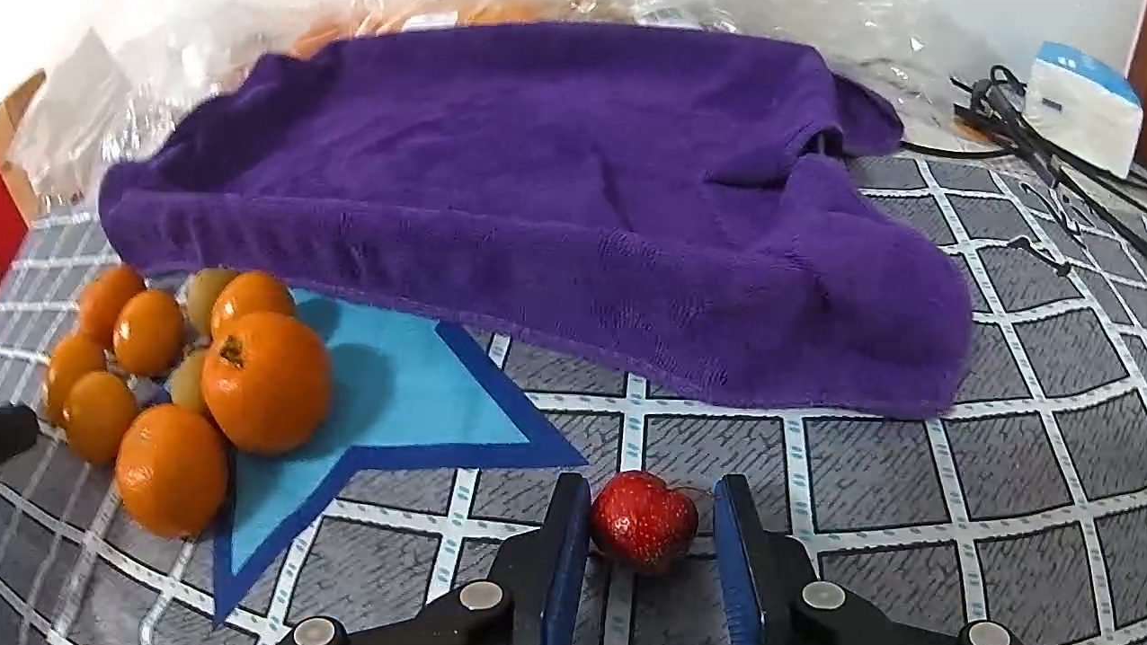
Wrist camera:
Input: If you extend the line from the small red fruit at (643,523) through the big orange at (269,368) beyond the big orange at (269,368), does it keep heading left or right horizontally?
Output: Left
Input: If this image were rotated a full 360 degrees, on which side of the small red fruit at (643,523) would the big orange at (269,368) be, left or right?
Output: Left
